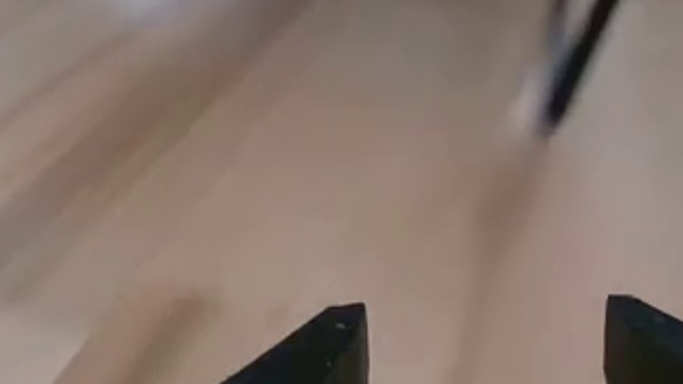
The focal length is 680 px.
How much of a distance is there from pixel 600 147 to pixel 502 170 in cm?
6.3

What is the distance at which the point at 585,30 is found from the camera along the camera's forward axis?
27.2 centimetres

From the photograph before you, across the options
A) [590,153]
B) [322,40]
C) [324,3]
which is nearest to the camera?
[590,153]

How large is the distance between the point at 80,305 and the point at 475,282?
0.12 metres

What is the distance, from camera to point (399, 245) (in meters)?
0.23

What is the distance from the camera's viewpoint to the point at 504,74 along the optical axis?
33.5 cm

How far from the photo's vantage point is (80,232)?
208 millimetres

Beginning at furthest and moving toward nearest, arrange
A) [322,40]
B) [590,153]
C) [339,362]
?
1. [322,40]
2. [590,153]
3. [339,362]

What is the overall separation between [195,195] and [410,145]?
9.0 cm

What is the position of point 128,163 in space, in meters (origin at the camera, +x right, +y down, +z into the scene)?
(-0.069, -0.009, 0.234)

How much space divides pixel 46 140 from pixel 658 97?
0.975 feet

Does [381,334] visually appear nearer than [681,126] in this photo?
Yes

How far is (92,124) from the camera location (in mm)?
245

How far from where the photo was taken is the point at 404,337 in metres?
0.20

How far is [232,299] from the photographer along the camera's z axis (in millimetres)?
199

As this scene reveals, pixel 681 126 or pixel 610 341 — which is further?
pixel 681 126

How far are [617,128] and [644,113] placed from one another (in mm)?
30

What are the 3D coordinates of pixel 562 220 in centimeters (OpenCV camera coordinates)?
(8.7, 1.1, 25.6)

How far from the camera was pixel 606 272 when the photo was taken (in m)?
0.24

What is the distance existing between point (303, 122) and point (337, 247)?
68 millimetres

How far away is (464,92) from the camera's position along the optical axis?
1.027 feet

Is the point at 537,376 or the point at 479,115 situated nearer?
the point at 537,376

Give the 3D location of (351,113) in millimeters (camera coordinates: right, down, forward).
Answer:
(5, -32, 281)
